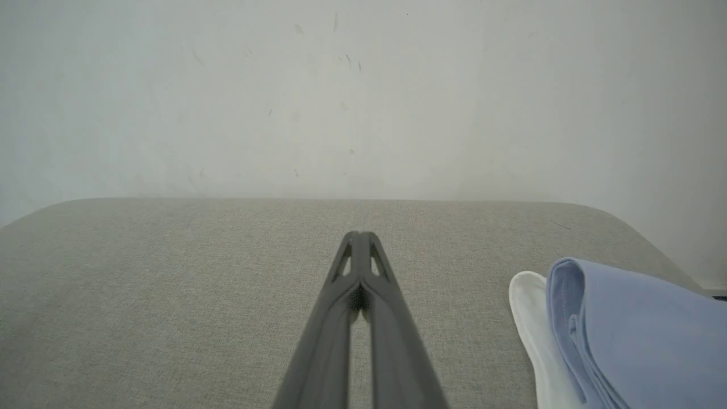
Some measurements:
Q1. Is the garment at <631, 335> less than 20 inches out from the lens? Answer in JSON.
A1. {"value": true}

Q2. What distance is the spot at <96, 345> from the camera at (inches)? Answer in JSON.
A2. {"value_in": 9.4}

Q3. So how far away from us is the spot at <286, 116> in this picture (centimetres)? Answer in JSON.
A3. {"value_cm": 55.6}

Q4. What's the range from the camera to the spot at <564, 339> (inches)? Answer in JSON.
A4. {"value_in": 8.4}

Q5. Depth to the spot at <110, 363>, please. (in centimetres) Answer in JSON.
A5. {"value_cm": 22.6}

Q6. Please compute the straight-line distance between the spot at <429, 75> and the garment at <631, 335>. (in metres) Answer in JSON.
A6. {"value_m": 0.430}

